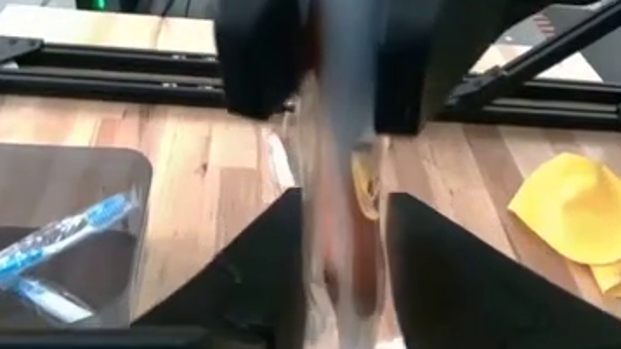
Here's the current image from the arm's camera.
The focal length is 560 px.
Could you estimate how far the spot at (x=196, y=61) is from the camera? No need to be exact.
From the viewpoint of this photo, the spot at (x=196, y=61) is 24 inches away.
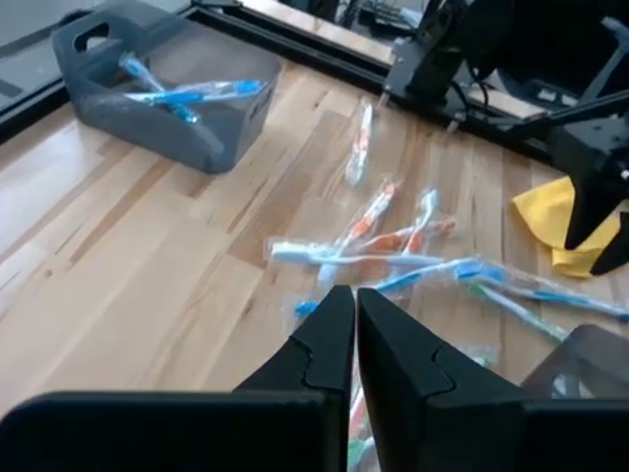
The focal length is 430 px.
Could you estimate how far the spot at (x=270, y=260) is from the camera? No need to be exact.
From the viewpoint of this photo, the spot at (x=270, y=260) is 15 inches away.
